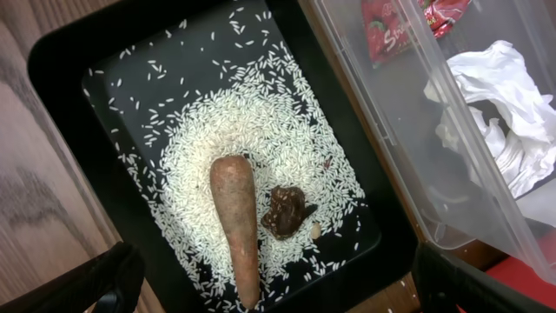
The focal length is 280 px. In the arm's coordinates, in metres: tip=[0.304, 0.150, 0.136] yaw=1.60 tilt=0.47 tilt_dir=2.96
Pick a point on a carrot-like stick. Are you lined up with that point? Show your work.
Carrot-like stick: pixel (237, 218)
Where the gripper would land: (259, 197)
Error right in the image ≈ -0.016 m
Error up in the image ≈ -0.013 m
Image right, in the arm's axes = (cos(yaw), sin(yaw)) = (cos(1.60), sin(1.60)) = (-0.029, 1.000)
Image up, in the arm's axes = (-sin(yaw), cos(yaw)) = (-1.000, -0.029)
Move = error right × image right + error up × image up = -0.016 × (-0.029, 1.000) + (-0.013) × (-1.000, -0.029) = (0.013, -0.016) m
Target = tip + move = (0.304, 0.150) + (0.013, -0.016) = (0.317, 0.134) m
Distance to move = √(0.013² + (-0.016)²) = 0.021 m
Lined up (within 0.02 m)? 0.021 ≥ 0.02, so no
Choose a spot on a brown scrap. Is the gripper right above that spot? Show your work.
Brown scrap: pixel (287, 211)
Where the gripper would land: (259, 197)
Error right in the image ≈ 0.022 m
Error up in the image ≈ -0.010 m
Image right, in the arm's axes = (cos(yaw), sin(yaw)) = (cos(1.60), sin(1.60)) = (-0.029, 1.000)
Image up, in the arm's axes = (-sin(yaw), cos(yaw)) = (-1.000, -0.029)
Move = error right × image right + error up × image up = 0.022 × (-0.029, 1.000) + (-0.010) × (-1.000, -0.029) = (0.009, 0.022) m
Target = tip + move = (0.304, 0.150) + (0.009, 0.022) = (0.313, 0.172) m
Distance to move = √(0.009² + 0.022²) = 0.024 m
Lined up (within 0.02 m)? 0.024 ≥ 0.02, so no
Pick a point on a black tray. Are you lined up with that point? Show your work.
Black tray: pixel (60, 61)
Where the gripper would land: (259, 197)
Error right in the image ≈ -0.144 m
Error up in the image ≈ 0.101 m
Image right, in the arm's axes = (cos(yaw), sin(yaw)) = (cos(1.60), sin(1.60)) = (-0.029, 1.000)
Image up, in the arm's axes = (-sin(yaw), cos(yaw)) = (-1.000, -0.029)
Move = error right × image right + error up × image up = -0.144 × (-0.029, 1.000) + 0.101 × (-1.000, -0.029) = (-0.097, -0.147) m
Target = tip + move = (0.304, 0.150) + (-0.097, -0.147) = (0.207, 0.003) m
Distance to move = √((-0.097)² + (-0.147)²) = 0.176 m
Lined up (within 0.02 m)? 0.176 ≥ 0.02, so no
